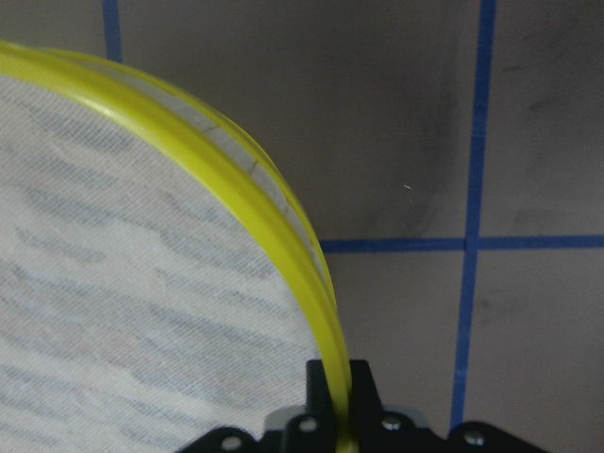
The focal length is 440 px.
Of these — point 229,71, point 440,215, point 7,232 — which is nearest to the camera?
point 7,232

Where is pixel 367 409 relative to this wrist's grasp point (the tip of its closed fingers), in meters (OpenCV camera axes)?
(0.006, -0.008, -0.037)

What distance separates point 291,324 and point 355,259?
18.4cm

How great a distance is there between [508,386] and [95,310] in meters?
0.330

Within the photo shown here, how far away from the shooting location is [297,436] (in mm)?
108

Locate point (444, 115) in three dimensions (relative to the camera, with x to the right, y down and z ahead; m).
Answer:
(0.098, -0.078, 0.313)

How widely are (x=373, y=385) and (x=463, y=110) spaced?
23.7cm

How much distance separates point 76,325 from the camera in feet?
0.534

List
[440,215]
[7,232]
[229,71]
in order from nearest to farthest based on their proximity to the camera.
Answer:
[7,232]
[229,71]
[440,215]

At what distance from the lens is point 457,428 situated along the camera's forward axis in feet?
0.360

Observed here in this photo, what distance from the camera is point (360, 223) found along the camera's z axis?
0.330 m

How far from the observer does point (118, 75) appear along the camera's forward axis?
11.7 cm

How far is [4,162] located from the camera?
14.4 centimetres

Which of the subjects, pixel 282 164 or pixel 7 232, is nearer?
pixel 7 232

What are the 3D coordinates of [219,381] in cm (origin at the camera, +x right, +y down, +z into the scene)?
(-3.4, 6.1, 16.7)

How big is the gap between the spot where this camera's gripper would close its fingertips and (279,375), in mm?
22

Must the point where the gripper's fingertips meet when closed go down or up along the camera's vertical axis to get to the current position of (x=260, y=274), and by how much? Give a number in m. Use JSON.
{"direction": "up", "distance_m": 0.042}

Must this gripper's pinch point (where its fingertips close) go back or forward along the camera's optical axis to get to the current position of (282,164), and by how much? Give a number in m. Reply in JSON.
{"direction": "forward", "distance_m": 0.161}

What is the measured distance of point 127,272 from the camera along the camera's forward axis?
0.156m

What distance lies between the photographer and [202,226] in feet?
0.488

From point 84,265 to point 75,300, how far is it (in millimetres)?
15

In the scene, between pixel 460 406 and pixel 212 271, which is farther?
pixel 460 406

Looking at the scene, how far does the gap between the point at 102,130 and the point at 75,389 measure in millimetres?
102

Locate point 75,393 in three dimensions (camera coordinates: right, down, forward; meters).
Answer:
(-0.091, 0.066, 0.170)

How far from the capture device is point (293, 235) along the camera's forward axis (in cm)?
12.3

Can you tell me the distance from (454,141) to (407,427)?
9.75 inches
